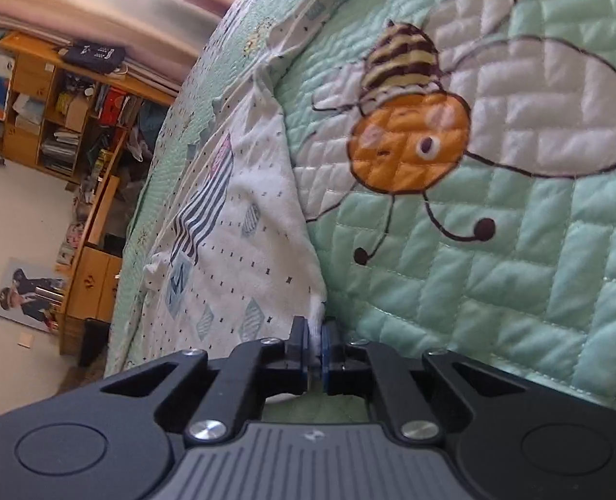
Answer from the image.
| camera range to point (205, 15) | 1.994 m. |
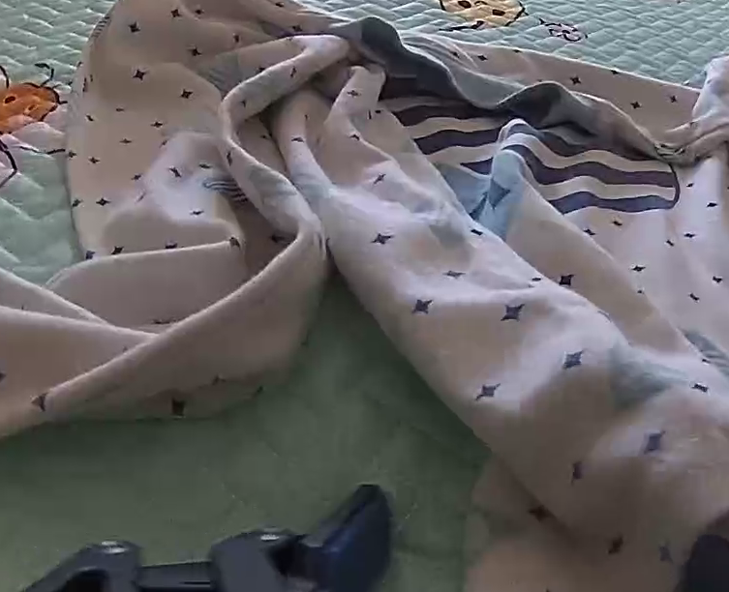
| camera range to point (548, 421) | 0.138 m. |
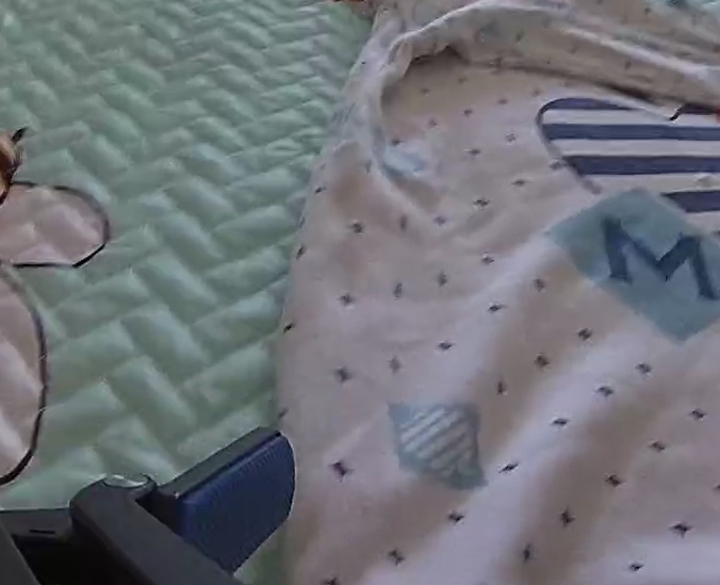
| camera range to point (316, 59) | 0.362 m. |
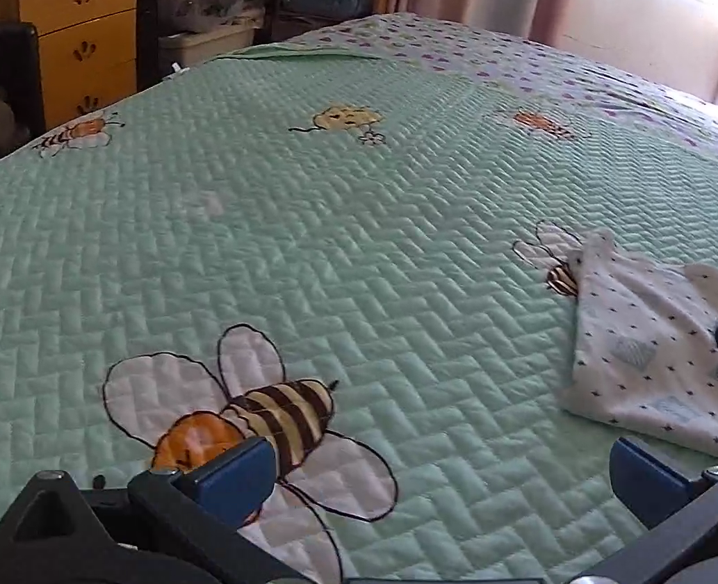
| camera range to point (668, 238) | 0.470 m. |
